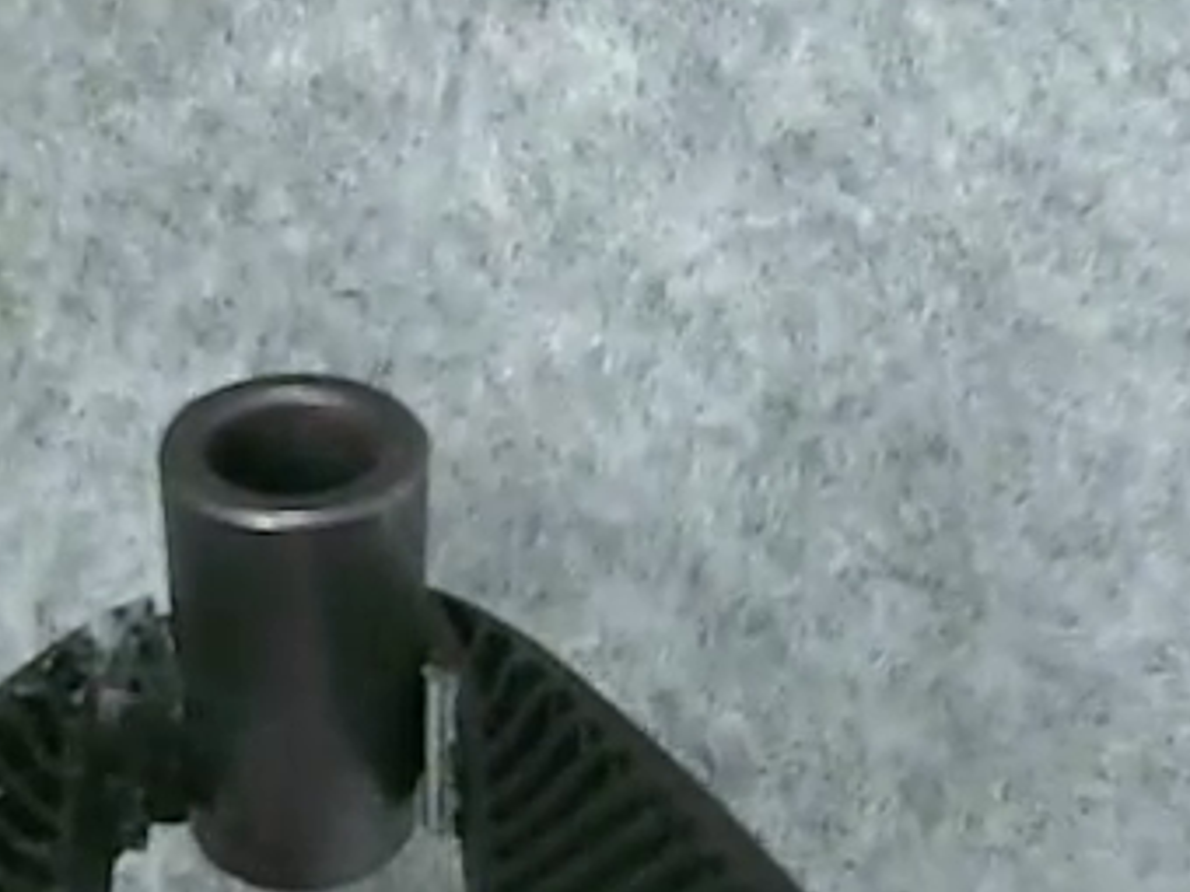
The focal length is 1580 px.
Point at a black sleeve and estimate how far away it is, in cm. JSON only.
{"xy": [295, 610], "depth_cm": 11.3}
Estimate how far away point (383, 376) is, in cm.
16.3
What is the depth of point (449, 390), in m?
0.17
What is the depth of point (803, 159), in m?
0.18
